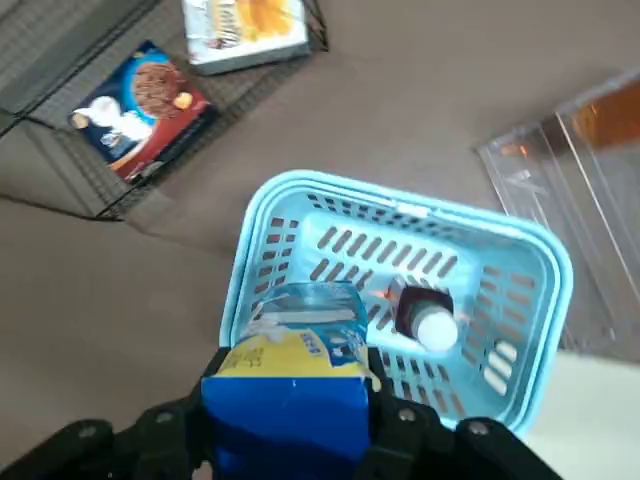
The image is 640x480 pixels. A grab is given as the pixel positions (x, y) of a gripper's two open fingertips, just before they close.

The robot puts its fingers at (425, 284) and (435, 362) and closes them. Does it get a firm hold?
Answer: Yes

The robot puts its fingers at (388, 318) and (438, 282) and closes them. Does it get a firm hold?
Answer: No

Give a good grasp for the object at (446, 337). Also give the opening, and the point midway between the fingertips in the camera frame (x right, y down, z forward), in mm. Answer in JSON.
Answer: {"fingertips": [[406, 342], [456, 304]], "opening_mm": 61, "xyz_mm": [106, 78, 379]}

